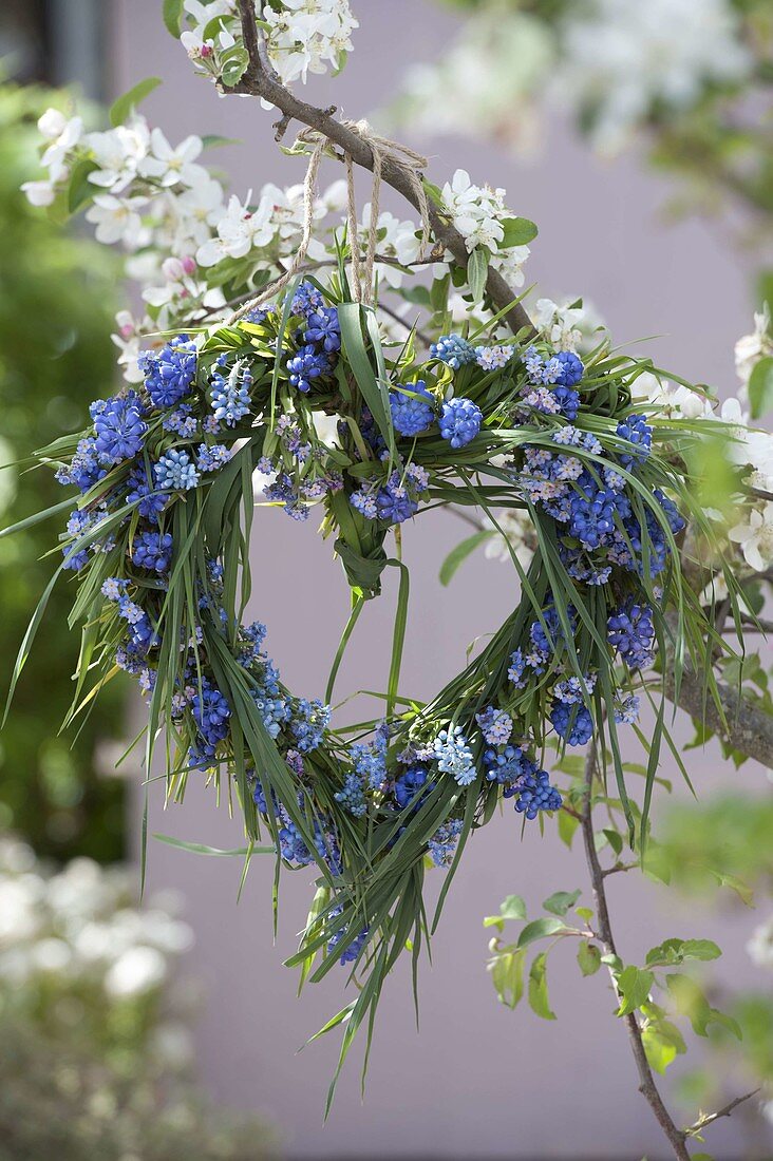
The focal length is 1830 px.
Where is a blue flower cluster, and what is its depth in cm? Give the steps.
Pixel: (313, 339)
Edges: (309, 391), (315, 287)
Apparent span = √((315 - 309)² + (391 - 287)²) = 104 px
Physical span ≈ 4.8 cm
Depth = focal length × physical span / apparent span = 1830 × 4.8 / 104 = 84.5 cm
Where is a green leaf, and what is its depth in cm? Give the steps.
Pixel: (681, 952)
Edges: (646, 956), (718, 948)
Apparent span = √((718 - 646)² + (956 - 948)²) = 72 px
Physical span ≈ 3.7 cm
Depth = focal length × physical span / apparent span = 1830 × 3.7 / 72 = 94.0 cm
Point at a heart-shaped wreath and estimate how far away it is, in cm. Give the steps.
Pixel: (362, 500)
Edges: (218, 326), (520, 814)
Apparent span = √((520 - 218)² + (814 - 326)²) = 574 px
Physical span ≈ 26.9 cm
Depth = focal length × physical span / apparent span = 1830 × 26.9 / 574 = 85.8 cm
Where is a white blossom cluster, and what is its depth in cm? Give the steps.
Pixel: (485, 223)
Edges: (453, 174), (522, 285)
Apparent span = √((522 - 453)² + (285 - 174)²) = 131 px
Physical span ≈ 6.6 cm
Depth = focal length × physical span / apparent span = 1830 × 6.6 / 131 = 92.2 cm
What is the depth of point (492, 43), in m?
0.817
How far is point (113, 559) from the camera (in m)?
0.843
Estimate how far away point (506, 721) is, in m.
0.864
